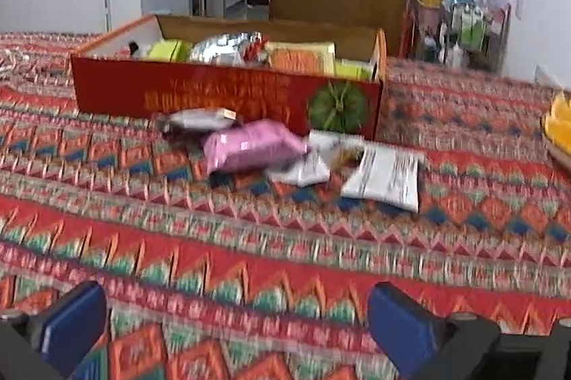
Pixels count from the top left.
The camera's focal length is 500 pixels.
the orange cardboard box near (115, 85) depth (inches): 19.9
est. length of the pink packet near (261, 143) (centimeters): 7.9
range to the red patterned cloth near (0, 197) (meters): 0.380
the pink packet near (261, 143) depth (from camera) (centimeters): 41.1
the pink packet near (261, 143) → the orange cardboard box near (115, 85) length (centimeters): 18.6
